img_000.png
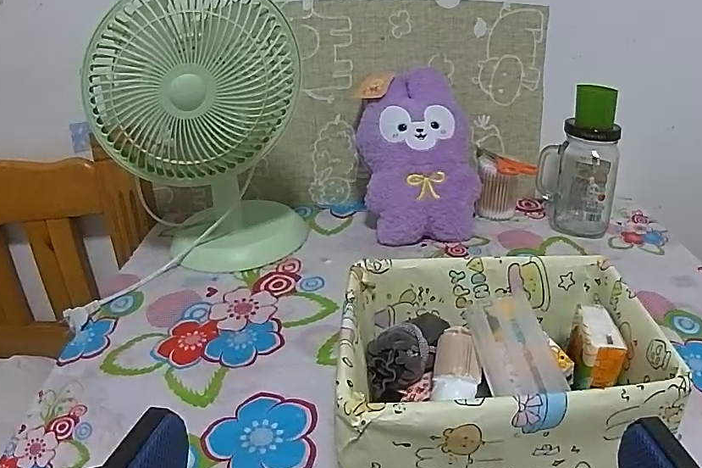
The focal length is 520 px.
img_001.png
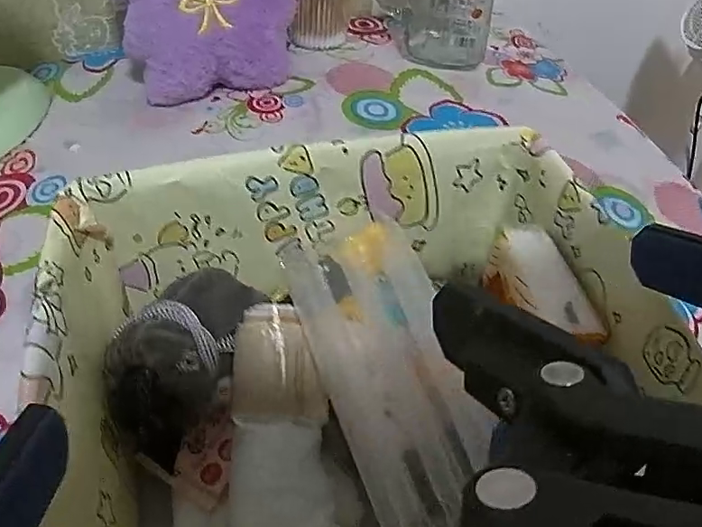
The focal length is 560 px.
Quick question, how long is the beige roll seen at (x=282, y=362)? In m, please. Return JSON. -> {"result_m": 0.038}
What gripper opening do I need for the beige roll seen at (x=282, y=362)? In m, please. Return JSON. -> {"result_m": 0.026}
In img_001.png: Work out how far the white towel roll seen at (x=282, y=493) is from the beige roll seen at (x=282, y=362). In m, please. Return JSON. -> {"result_m": 0.041}
